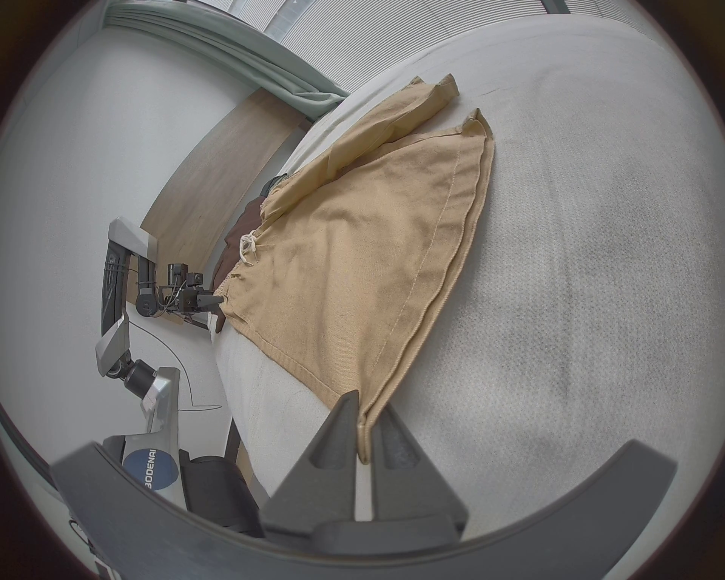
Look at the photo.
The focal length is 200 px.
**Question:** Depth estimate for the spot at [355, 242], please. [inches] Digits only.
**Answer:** 6.2

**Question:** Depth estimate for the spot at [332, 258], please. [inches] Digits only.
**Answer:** 6.6

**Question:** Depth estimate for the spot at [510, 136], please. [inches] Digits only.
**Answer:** 3.8

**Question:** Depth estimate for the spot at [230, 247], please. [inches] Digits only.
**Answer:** 20.2

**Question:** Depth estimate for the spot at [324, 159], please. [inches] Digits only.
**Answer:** 8.9

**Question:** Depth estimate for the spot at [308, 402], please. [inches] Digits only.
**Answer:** 5.6

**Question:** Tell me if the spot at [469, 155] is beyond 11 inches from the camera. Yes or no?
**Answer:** No.

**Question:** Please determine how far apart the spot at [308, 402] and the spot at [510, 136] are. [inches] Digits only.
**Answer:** 10.1

